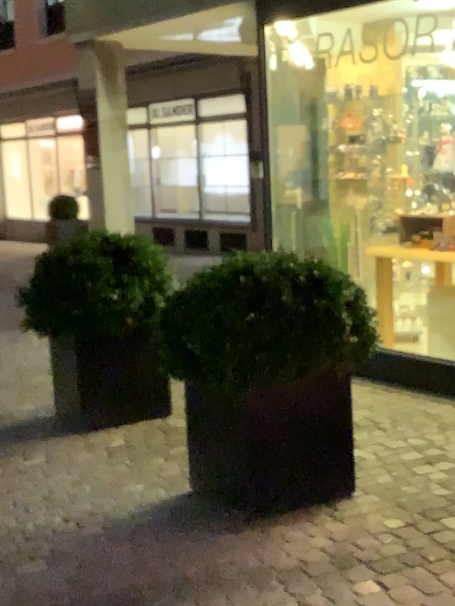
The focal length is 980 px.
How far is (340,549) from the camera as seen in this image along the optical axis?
3.31m

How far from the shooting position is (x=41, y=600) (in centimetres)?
312

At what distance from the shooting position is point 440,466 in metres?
4.09

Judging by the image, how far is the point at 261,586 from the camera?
3077 mm

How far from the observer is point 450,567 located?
3.09 m

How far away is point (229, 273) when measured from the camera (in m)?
3.69

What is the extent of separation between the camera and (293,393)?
3683 millimetres

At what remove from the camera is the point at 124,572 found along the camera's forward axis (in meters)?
3.28

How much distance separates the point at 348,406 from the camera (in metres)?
4.95
